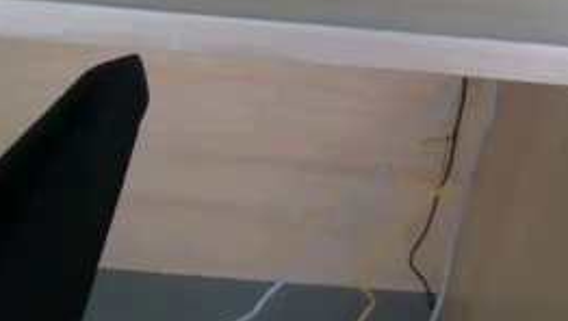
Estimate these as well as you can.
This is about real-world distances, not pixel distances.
The direct distance between the spot at pixel x=412, y=3 and the spot at pixel x=545, y=107 works out to 414 mm.
From where the picture was taken, the spot at pixel x=159, y=311 is about 1227 mm away.
The distance from the camera to the spot at pixel x=545, y=107 comes out to 640 mm.
The spot at pixel x=458, y=272 lies at a distance from the spot at pixel x=319, y=53 of about 812 mm.
